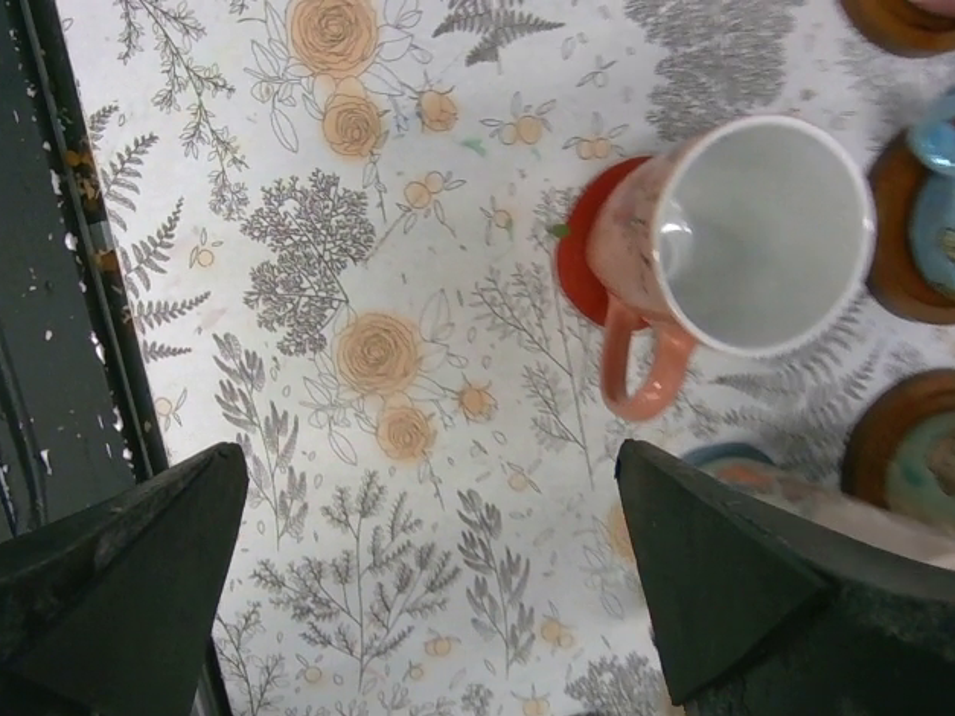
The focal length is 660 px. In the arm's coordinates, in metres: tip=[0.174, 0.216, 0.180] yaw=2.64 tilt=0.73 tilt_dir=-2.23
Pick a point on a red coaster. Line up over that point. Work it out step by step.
Red coaster: pixel (578, 282)
Where the gripper would land: (386, 357)
Offset right in the picture ≈ 0.094 m
Offset up in the picture ≈ 0.036 m
Picture right, in the arm's axes = (cos(yaw), sin(yaw)) = (cos(2.64), sin(2.64)) = (-0.877, 0.481)
Picture up, in the arm's axes = (-sin(yaw), cos(yaw)) = (-0.481, -0.877)
Move = offset right · picture right + offset up · picture up = 0.094 · (-0.877, 0.481) + 0.036 · (-0.481, -0.877) = (-0.100, 0.014) m
New position = tip + move = (0.174, 0.216) + (-0.100, 0.014) = (0.074, 0.230) m
Length of the move = √((-0.100)² + 0.014²) = 0.101 m
Lined up before the move (within 0.02 m)? 0.101 ≥ 0.02, so no
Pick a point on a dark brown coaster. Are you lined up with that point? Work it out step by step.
Dark brown coaster: pixel (937, 392)
Where the gripper would land: (386, 357)
Offset right in the picture ≈ 0.298 m
Offset up in the picture ≈ -0.025 m
Picture right, in the arm's axes = (cos(yaw), sin(yaw)) = (cos(2.64), sin(2.64)) = (-0.877, 0.481)
Picture up, in the arm's axes = (-sin(yaw), cos(yaw)) = (-0.481, -0.877)
Move = offset right · picture right + offset up · picture up = 0.298 · (-0.877, 0.481) + (-0.025) · (-0.481, -0.877) = (-0.249, 0.165) m
New position = tip + move = (0.174, 0.216) + (-0.249, 0.165) = (-0.075, 0.381) m
Length of the move = √((-0.249)² + 0.165²) = 0.299 m
Lined up (within 0.02 m)? 0.299 ≥ 0.02, so no
